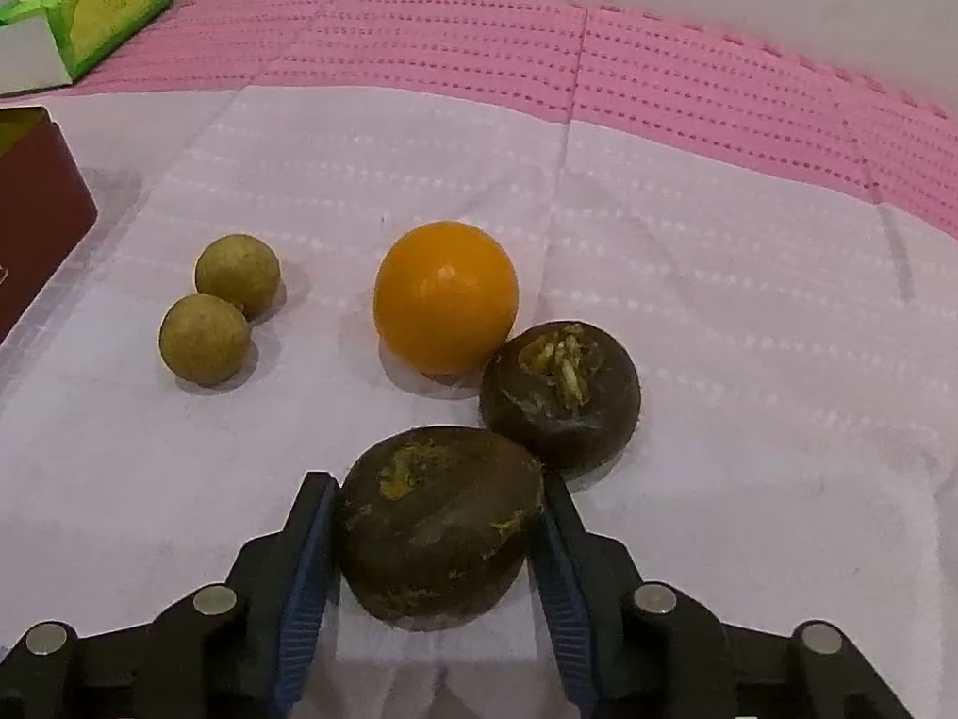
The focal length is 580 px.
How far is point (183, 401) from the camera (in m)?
0.147
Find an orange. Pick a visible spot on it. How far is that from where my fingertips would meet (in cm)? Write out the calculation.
Where the fingertips would meet: at (436, 499), depth ≈ 12.9 cm
Orange: at (447, 285), depth ≈ 12.9 cm
Forward = object depth − fingertip depth = 12.9 − 12.9 = 0.0 cm
Right of the fingertips ≈ 0.2 cm
Down from the fingertips ≈ -4.8 cm
Distance = √(forward² + right² + down²) = √(0.0² + 0.2² + (-4.8)²) = 4.8 cm
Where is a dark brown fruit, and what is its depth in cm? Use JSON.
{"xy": [437, 515], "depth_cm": 9.4}
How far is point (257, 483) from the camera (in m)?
0.132
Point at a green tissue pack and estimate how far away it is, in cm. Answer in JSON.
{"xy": [49, 34], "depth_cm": 26.8}
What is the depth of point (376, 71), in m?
0.257
